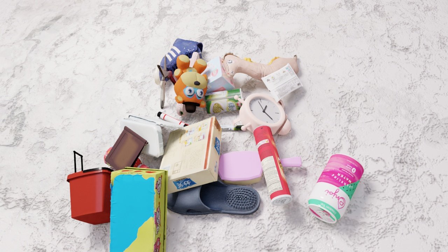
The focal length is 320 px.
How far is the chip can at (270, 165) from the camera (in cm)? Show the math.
Edge pixels: (259, 127), (283, 204)
Physical size parallel to the image plane: about 21.2 cm
Size in pixels = sqrt((283 - 259)^2 + (204 - 127)^2) = 81 px
Depth = focal length * physical size / size in pixels = 320 * 21.2 / 81 = 83.8 cm
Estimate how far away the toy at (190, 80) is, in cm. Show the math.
Edge pixels: (186, 55), (186, 112)
Physical size parallel to the image plane: about 17.2 cm
Size in pixels = 112 - 55 = 57 px
Depth = focal length * physical size / size in pixels = 320 * 17.2 / 57 = 96.6 cm
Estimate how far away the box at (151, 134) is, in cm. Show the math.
Edge pixels: (120, 122), (183, 127)
Physical size parallel to the image plane: about 18.6 cm
Size in pixels = sqrt((183 - 120)^2 + (127 - 122)^2) = 63 px
Depth = focal length * physical size / size in pixels = 320 * 18.6 / 63 = 94.5 cm
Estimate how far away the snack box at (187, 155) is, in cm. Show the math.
Edge pixels: (214, 116), (168, 193)
Physical size parallel to the image plane: about 24.6 cm
Size in pixels = sqrt((214 - 168)^2 + (193 - 116)^2) = 90 px
Depth = focal length * physical size / size in pixels = 320 * 24.6 / 90 = 87.5 cm
